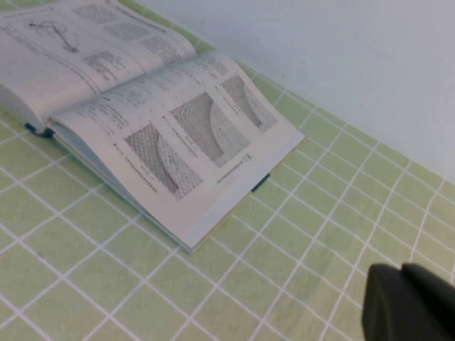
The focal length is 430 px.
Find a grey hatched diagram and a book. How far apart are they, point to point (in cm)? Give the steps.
Grey hatched diagram: at (157, 154), depth ≈ 43.0 cm
Book: at (171, 123), depth ≈ 46.0 cm
Offset across the image ≈ 3.6 cm
Depth offset = 46.0 − 43.0 = 3.0 cm
Distance = √(offset across the image² + depth offset²) = √(3.6² + 3.0²) = 4.7 cm
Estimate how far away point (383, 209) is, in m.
0.517
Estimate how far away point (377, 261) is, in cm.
45.5
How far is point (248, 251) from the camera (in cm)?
40.9
